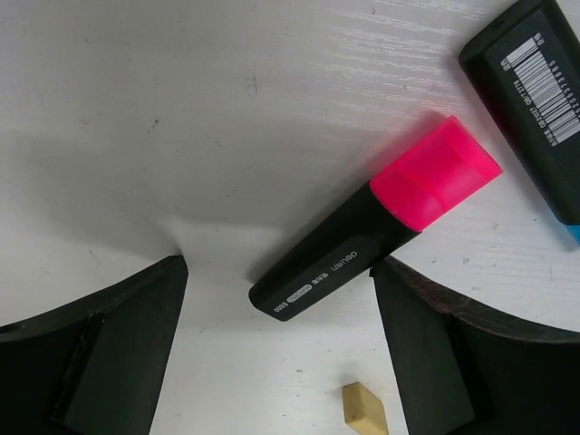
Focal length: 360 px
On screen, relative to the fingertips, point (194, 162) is higher.
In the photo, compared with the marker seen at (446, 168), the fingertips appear lower.
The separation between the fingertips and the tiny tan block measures 4.4 inches.
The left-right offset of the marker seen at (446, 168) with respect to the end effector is 2.0 inches right.
